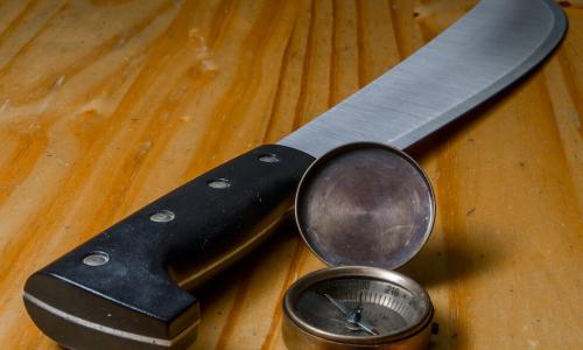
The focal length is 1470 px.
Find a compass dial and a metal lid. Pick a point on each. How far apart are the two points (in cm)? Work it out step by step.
Compass dial: pixel (358, 305), depth ≈ 46.9 cm
Metal lid: pixel (365, 207), depth ≈ 49.4 cm
Offset across the image ≈ 3.1 cm
Depth offset = 49.4 - 46.9 = 2.5 cm
Distance = sqrt(offset across the image^2 + depth offset^2) = sqrt(3.1^2 + 2.5^2) = 4.0 cm
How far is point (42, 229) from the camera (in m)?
0.524
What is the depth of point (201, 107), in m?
0.653
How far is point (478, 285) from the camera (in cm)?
49.8
